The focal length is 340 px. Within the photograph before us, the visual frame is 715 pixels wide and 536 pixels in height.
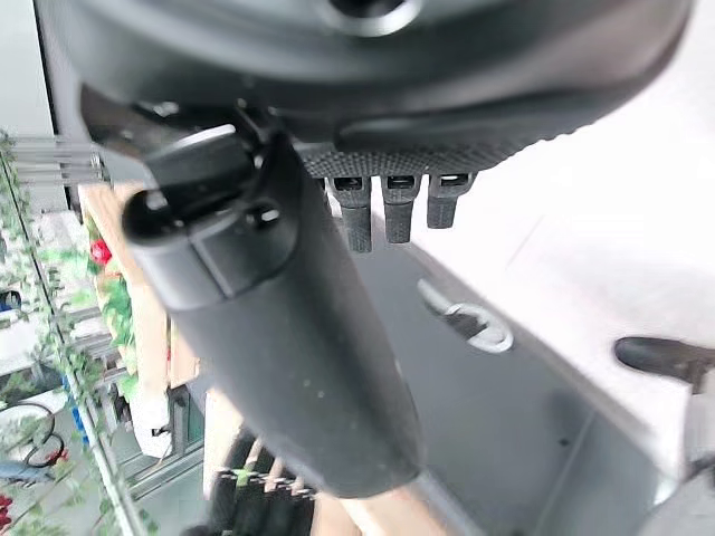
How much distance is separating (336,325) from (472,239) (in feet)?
2.223

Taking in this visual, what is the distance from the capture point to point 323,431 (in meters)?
0.074

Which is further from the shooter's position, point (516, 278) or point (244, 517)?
point (516, 278)

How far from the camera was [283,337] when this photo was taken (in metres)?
0.061

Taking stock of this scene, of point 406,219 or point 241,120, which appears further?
point 406,219

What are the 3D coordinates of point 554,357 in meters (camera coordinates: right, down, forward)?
(0.366, 0.148, 0.626)

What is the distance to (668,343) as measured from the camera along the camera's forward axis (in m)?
0.519

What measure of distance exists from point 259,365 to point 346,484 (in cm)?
4.5

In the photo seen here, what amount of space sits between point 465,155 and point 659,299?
0.640 metres

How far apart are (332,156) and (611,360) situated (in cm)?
69.0

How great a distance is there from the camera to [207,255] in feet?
0.170

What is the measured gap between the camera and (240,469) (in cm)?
24.3

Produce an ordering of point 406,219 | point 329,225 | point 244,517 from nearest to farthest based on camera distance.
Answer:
point 329,225, point 406,219, point 244,517

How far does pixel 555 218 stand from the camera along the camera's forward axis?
59.0 centimetres

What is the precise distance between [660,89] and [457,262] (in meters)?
0.404

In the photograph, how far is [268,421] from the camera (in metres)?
0.071

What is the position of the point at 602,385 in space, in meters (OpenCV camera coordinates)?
(0.432, 0.190, 0.593)

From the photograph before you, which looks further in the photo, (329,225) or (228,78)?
(329,225)

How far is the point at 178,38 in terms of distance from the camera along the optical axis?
40 millimetres

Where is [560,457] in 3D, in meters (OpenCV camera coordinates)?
(0.277, 0.245, 0.459)

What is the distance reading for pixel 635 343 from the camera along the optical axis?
544 mm

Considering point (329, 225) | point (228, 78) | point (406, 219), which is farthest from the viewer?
point (406, 219)

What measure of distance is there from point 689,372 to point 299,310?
0.637 metres
